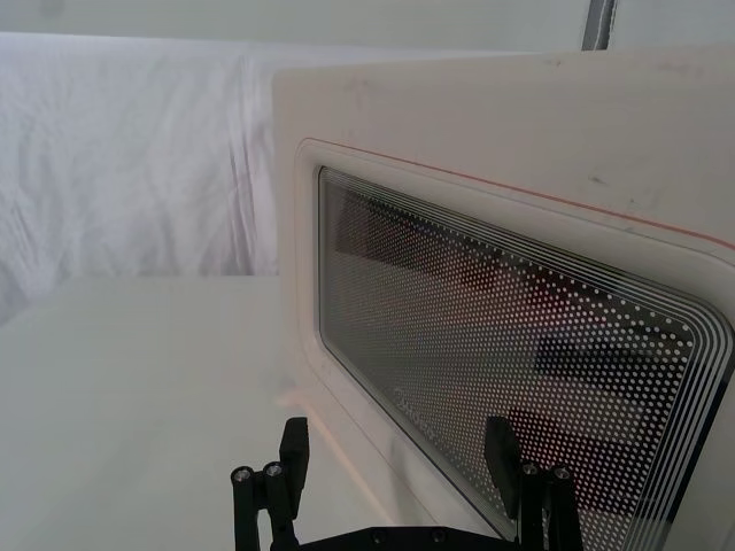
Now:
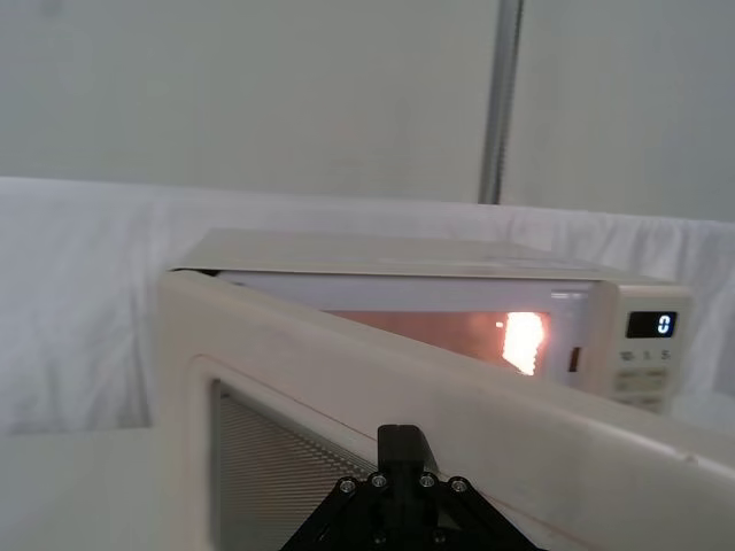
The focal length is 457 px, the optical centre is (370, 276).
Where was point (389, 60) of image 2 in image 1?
out of view
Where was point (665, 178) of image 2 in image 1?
out of view
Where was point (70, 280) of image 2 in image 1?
[176, 138]
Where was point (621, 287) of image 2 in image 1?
out of view
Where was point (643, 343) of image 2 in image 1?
out of view
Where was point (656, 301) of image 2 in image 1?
out of view
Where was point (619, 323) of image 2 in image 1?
out of view
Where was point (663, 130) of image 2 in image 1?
out of view
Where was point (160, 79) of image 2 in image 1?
out of view
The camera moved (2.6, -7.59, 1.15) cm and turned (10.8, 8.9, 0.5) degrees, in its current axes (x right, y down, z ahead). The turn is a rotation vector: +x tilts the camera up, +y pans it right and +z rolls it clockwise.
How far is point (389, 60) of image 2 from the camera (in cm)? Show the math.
In image 1: out of view, so can't triangulate
Depth by eye ~ 83.6 cm
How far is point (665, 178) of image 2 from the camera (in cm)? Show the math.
In image 1: out of view, so can't triangulate
Depth by eye ~ 100.5 cm
